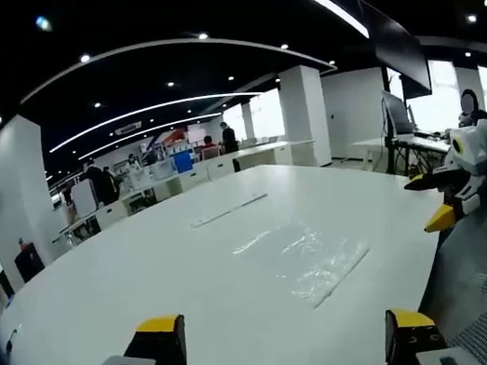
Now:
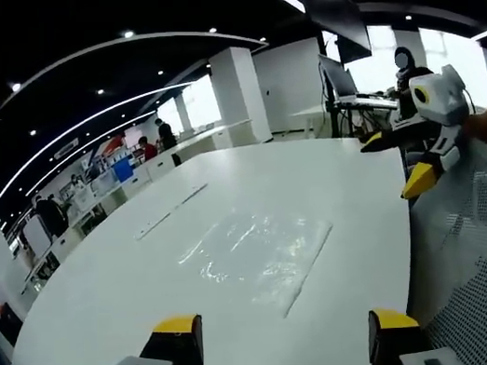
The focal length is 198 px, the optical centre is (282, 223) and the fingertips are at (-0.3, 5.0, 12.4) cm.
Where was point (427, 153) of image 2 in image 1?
[453, 197]
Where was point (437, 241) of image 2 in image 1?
[453, 277]
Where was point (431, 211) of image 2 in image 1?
[455, 251]
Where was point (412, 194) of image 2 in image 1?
[434, 228]
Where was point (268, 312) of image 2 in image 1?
[301, 305]
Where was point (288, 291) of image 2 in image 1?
[321, 292]
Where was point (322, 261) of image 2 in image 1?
[355, 274]
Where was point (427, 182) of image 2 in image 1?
[448, 222]
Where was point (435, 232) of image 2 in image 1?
[455, 270]
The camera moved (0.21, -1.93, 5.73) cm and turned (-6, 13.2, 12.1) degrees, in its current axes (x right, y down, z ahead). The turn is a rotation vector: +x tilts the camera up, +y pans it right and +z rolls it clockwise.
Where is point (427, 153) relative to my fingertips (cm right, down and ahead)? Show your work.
Match in image 1: (453, 197)
Lens distortion: too large to triangulate
Depth by eye: about 17.8 cm
Right of the camera: about 17.4 cm
Down from the camera: about -8.5 cm
Offset = (right, down, depth) - fingertips = (17.4, -8.5, 17.8) - (-0.3, 5.0, 12.4) = (17.7, -13.5, 5.4) cm
Would the fingertips close on that exact spot? no
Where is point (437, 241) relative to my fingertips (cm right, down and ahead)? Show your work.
Match in image 1: (453, 277)
Lens distortion: too large to triangulate
Depth by eye: about 20.4 cm
Right of the camera: about 20.7 cm
Down from the camera: about 2.4 cm
Offset = (right, down, depth) - fingertips = (20.7, 2.4, 20.4) - (-0.3, 5.0, 12.4) = (21.0, -2.6, 8.0) cm
Would the fingertips close on that exact spot? no
